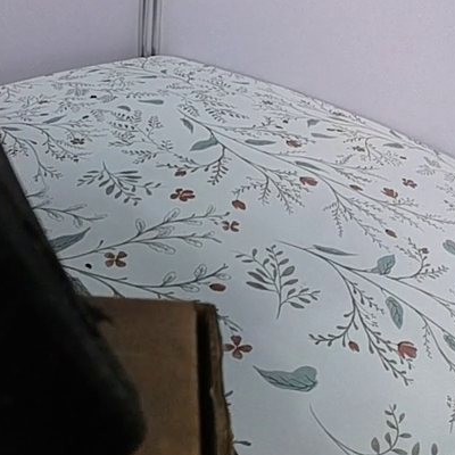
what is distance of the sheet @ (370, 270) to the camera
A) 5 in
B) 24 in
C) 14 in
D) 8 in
D
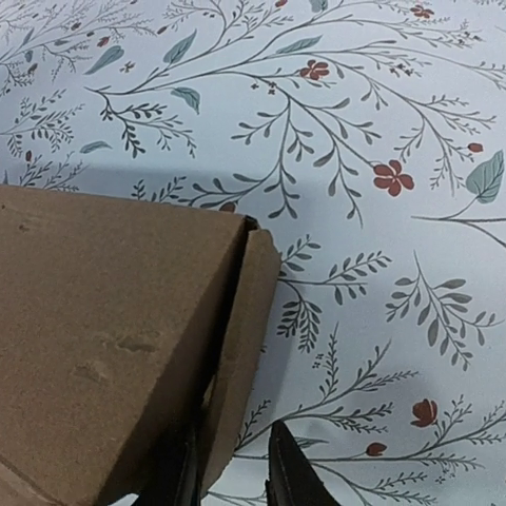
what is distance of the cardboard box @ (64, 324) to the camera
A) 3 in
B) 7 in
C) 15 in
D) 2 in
A
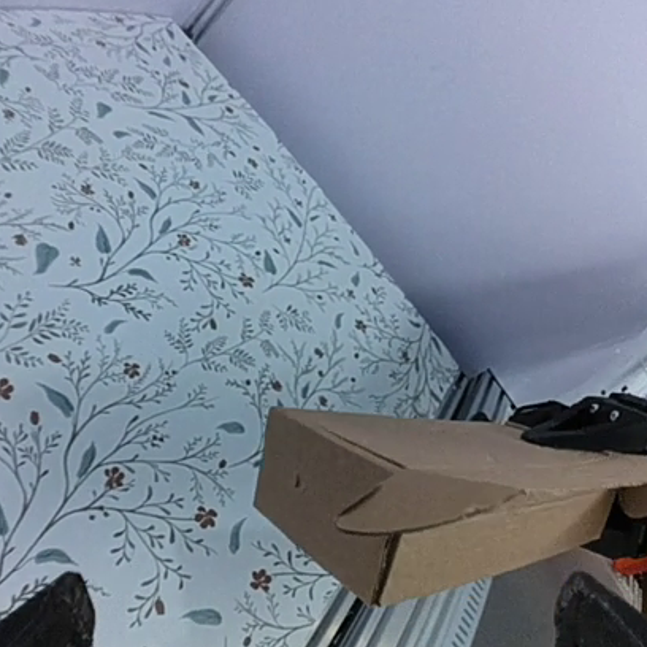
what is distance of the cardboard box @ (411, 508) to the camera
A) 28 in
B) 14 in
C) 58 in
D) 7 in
D
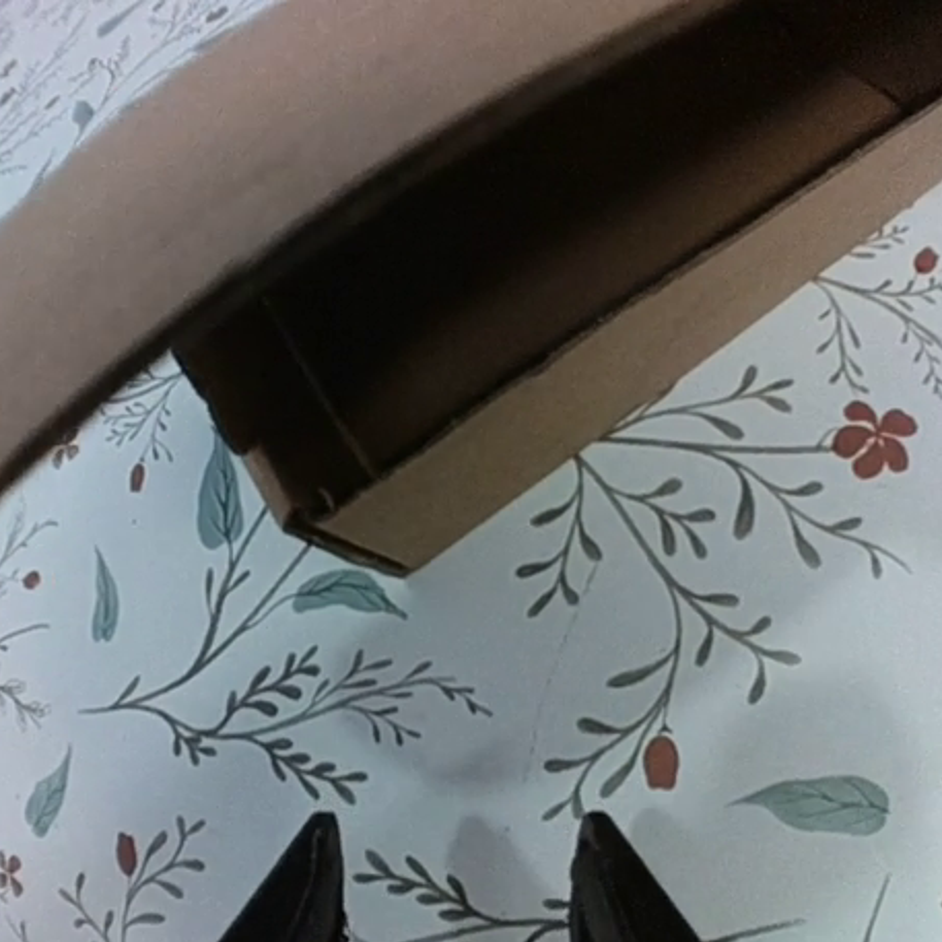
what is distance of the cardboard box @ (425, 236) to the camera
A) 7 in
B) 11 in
A
